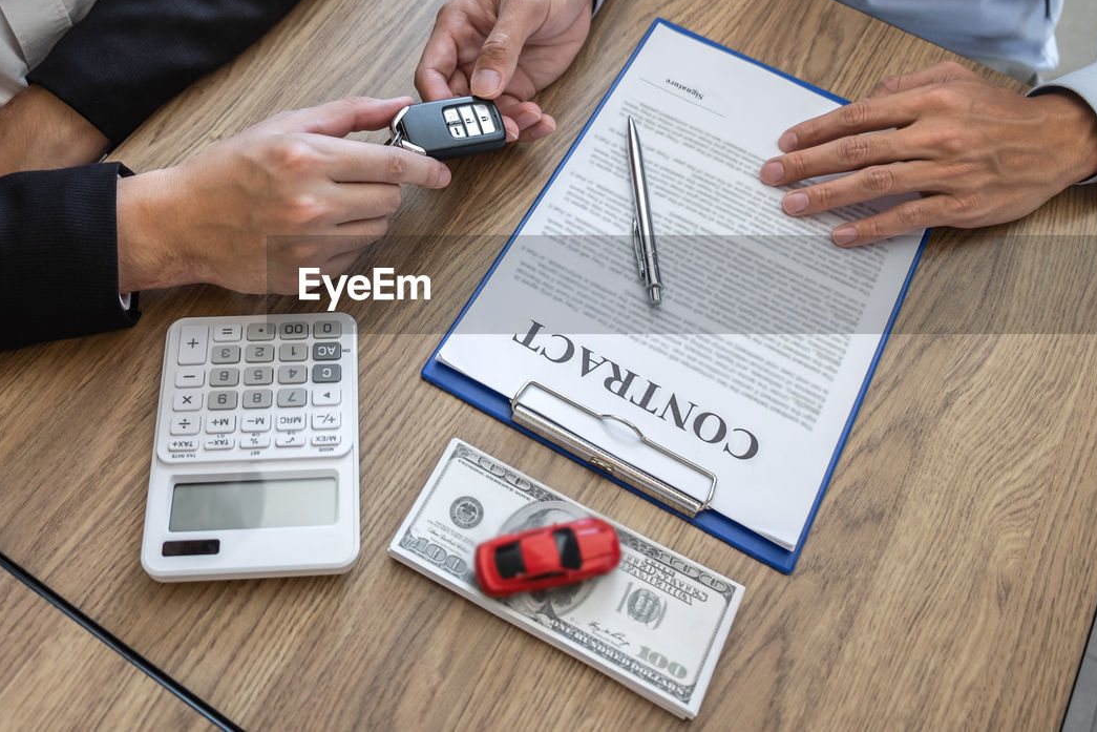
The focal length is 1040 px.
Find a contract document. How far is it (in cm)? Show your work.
Pixel: (721, 304)
Edge pixels: (632, 57), (789, 565)
Apparent size = sqrt((789 - 632)^2 + (565 - 57)^2) = 532 px
True size ≈ 29.4 cm
Distance = focal length * true size / apparent size = 1040 * 29.4 / 532 = 57.5 cm
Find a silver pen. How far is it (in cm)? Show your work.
Pixel: (641, 218)
Edge pixels: (630, 117), (653, 305)
Apparent size = sqrt((653 - 630)^2 + (305 - 117)^2) = 189 px
True size ≈ 10.6 cm
Distance = focal length * true size / apparent size = 1040 * 10.6 / 189 = 58.3 cm
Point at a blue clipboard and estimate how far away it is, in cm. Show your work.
Pixel: (708, 515)
Edge pixels: (567, 151), (780, 570)
Apparent size = sqrt((780 - 567)^2 + (570 - 151)^2) = 470 px
True size ≈ 23.7 cm
Distance = focal length * true size / apparent size = 1040 * 23.7 / 470 = 52.4 cm
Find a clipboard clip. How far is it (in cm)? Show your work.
Pixel: (604, 454)
Edge pixels: (510, 397), (709, 502)
Apparent size = sqrt((709 - 510)^2 + (502 - 397)^2) = 225 px
True size ≈ 11.4 cm
Distance = focal length * true size / apparent size = 1040 * 11.4 / 225 = 52.7 cm
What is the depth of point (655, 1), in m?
0.689
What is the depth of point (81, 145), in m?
0.644
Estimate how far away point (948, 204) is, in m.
0.601
